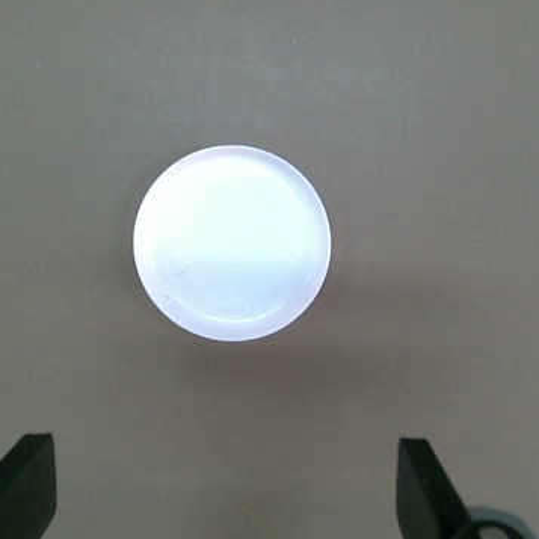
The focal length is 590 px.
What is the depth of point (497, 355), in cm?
58.1
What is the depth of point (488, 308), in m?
0.575
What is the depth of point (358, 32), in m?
0.544
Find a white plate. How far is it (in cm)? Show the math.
Location: (233, 242)
Edge pixels: (133, 243), (331, 243)
Size in pixels = 331 − 133 = 198 px
Physical size ≈ 18.7 cm
Distance from the camera = focal length × physical size / size in pixels = 590 × 18.7 / 198 = 55.7 cm
